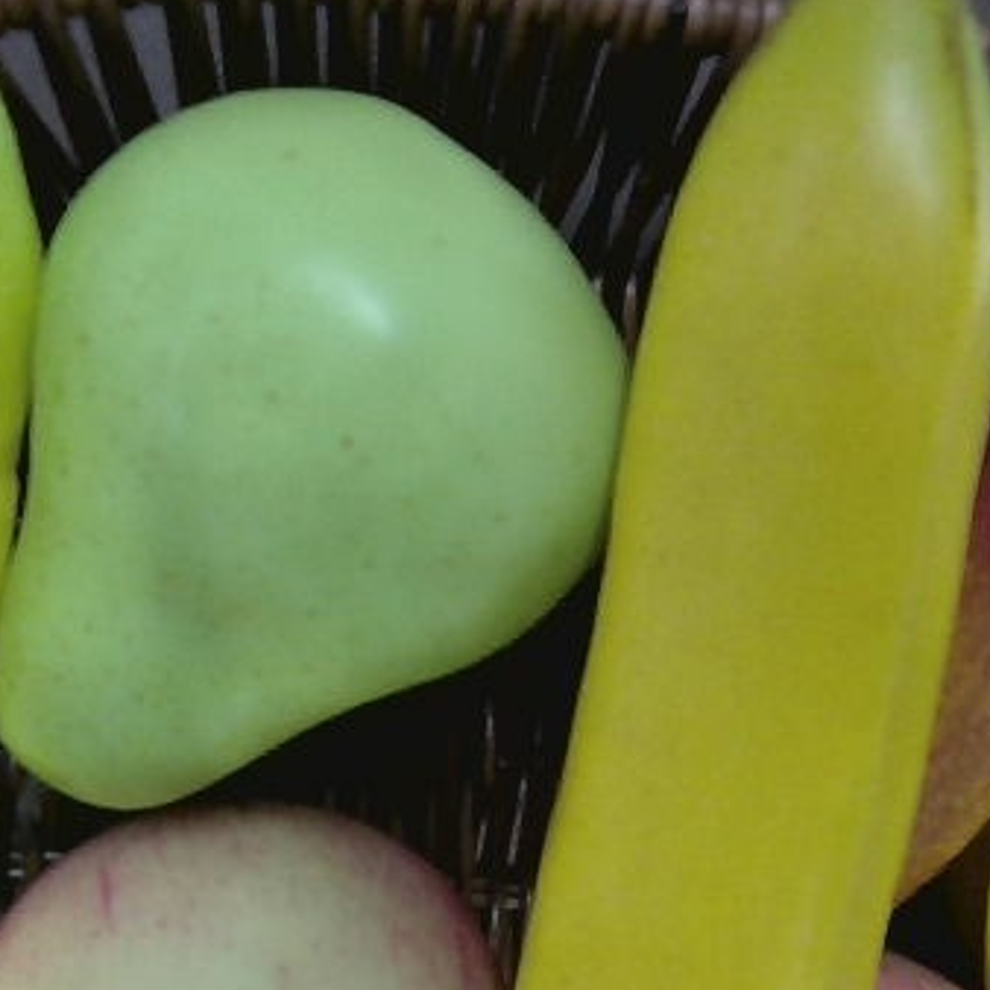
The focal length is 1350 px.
Input: How wide does the hand have to open to take the green fruit at x=329, y=391 in cm? Number only.
Output: 6.2
Input: How far are the banana at x=836, y=270 and the basket at x=584, y=83 from each other in cm? Number only.
Output: 6.2
Input: Which one is less deep in the scene, the banana at x=836, y=270 or the basket?
Output: banana
Input: Could you estimate how far the green fruit at x=329, y=391 is from the camera in cm? Number only.
Output: 13.1
